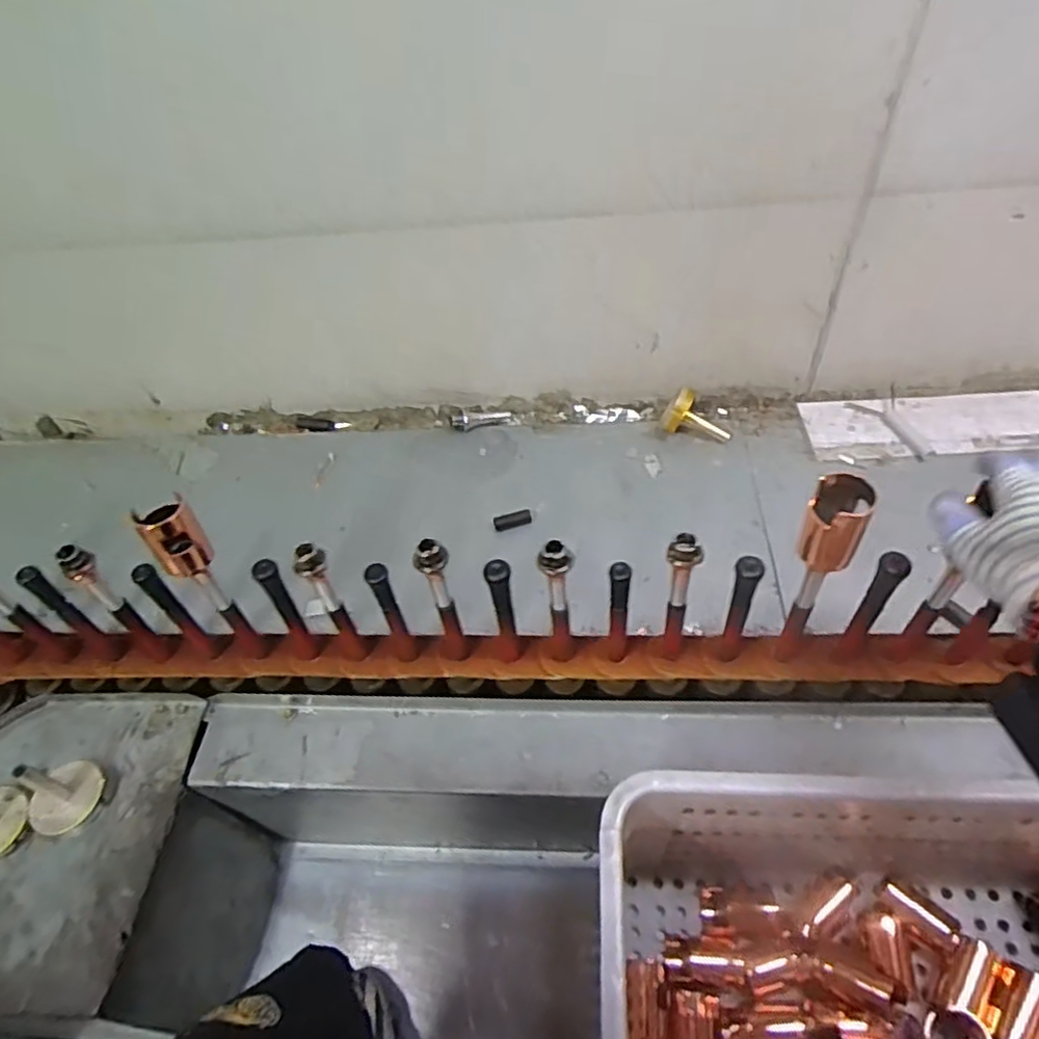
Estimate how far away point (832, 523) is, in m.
0.50
